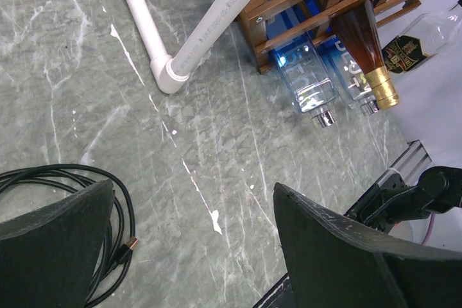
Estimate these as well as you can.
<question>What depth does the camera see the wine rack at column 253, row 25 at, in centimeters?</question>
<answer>30.0 cm</answer>
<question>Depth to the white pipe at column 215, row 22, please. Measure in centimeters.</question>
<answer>27.0 cm</answer>
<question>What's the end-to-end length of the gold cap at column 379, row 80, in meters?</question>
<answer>0.060 m</answer>
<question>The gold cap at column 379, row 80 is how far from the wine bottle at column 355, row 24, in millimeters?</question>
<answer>93 mm</answer>
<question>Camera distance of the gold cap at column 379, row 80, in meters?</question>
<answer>0.417 m</answer>
